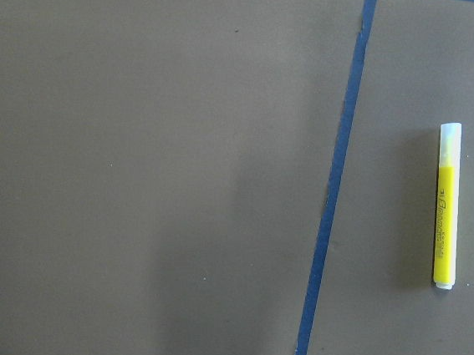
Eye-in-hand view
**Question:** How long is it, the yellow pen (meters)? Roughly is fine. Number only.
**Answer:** 0.13

